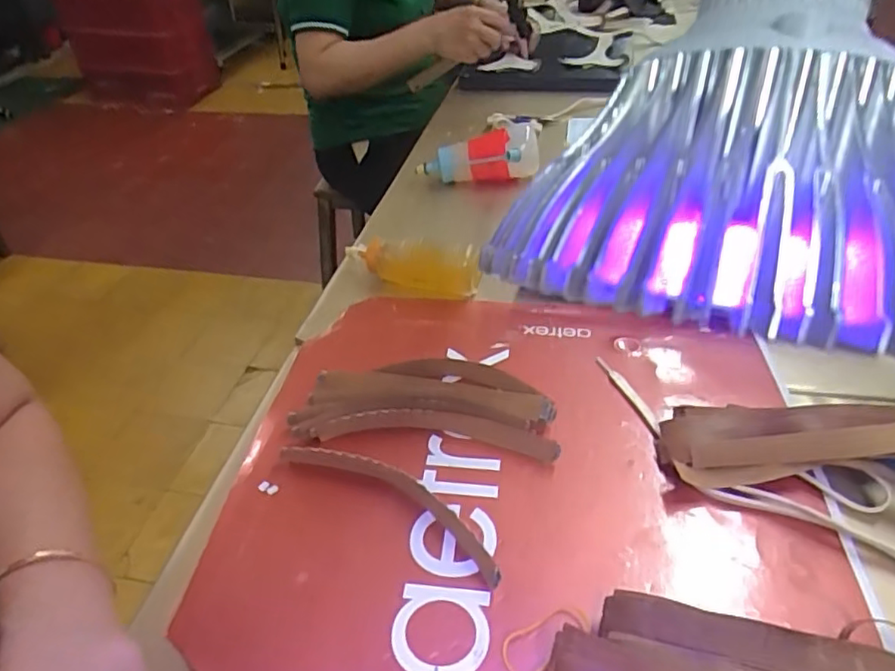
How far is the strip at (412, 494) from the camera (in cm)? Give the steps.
Edge pixels: (288, 446), (501, 578)
Physical size ≈ 16.9 cm
Size in pixels = √((501 − 288)² + (578 − 446)²) = 251 px
Focal length ≈ 600 px
Distance = focal length × physical size / size in pixels = 600 × 16.9 / 251 = 40.4 cm
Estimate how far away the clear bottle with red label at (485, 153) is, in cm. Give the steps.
Edge pixels: (416, 169), (539, 154)
Physical size ≈ 16.5 cm
Size in pixels = √((539 − 416)² + (169 − 154)²) = 124 px
Distance = focal length × physical size / size in pixels = 600 × 16.5 / 124 = 79.8 cm
